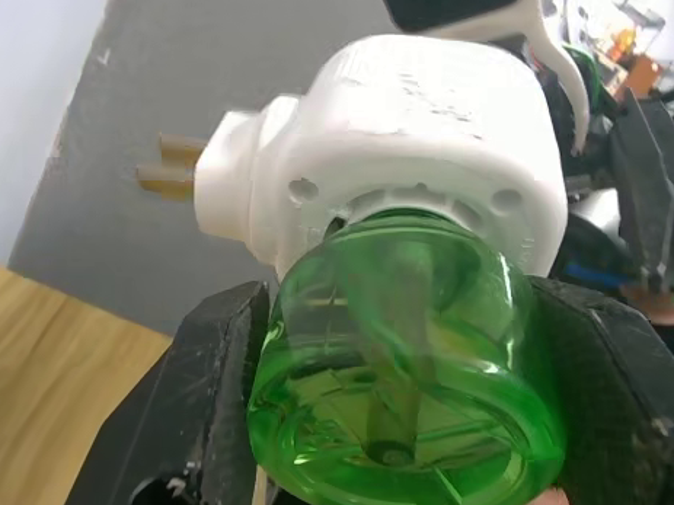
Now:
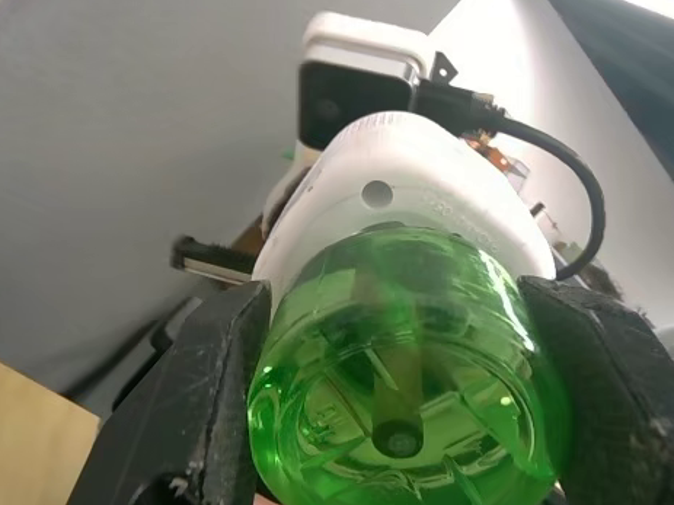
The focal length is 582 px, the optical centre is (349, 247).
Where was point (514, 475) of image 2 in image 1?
on the gripper
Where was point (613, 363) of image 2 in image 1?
on the gripper
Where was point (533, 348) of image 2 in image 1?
on the gripper
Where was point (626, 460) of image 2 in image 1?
on the gripper
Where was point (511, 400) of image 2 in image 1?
moved
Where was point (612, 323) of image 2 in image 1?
on the gripper
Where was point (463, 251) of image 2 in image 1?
moved
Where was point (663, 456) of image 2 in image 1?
on the gripper
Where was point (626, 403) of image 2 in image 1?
on the gripper
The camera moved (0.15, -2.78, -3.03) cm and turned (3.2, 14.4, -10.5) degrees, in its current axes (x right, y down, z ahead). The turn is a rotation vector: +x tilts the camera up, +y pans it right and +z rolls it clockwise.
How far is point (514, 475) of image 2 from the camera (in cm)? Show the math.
Same point in image 1: it moves with the camera, so can't triangulate
Depth ≈ 8.2 cm
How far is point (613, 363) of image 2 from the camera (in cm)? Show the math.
Same point in image 1: it moves with the camera, so can't triangulate
Depth ≈ 7.0 cm
